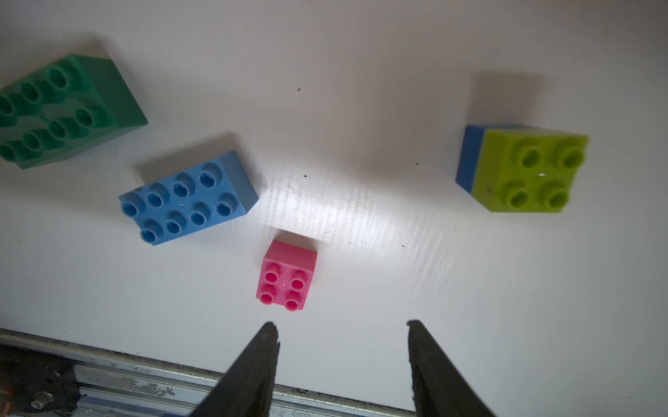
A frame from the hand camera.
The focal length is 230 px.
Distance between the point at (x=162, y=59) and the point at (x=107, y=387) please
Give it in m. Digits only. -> 0.273
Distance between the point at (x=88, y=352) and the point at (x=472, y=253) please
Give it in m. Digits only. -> 0.323
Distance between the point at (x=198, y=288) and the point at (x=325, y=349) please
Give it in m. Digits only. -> 0.110
